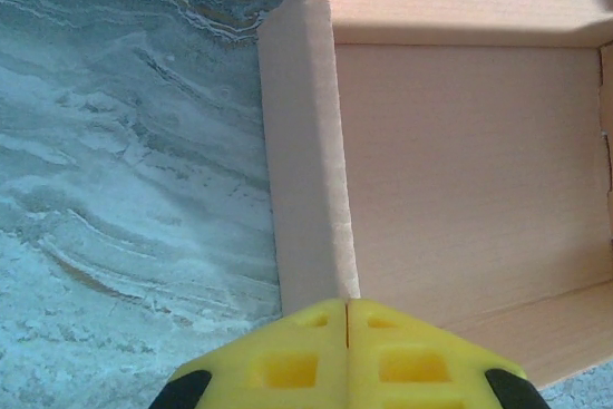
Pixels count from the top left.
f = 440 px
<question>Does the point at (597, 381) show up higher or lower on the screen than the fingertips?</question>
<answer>lower</answer>
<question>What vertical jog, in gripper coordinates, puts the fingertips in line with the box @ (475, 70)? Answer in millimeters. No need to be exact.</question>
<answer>34 millimetres up</answer>
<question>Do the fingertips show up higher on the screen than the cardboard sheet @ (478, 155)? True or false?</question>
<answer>false</answer>
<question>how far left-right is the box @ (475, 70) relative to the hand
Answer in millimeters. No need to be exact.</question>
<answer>46 millimetres to the right</answer>
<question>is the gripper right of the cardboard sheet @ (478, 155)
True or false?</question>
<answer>false</answer>
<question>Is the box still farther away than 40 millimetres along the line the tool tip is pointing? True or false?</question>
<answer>true</answer>
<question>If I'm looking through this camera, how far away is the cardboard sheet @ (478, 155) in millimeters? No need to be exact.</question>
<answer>156 millimetres</answer>
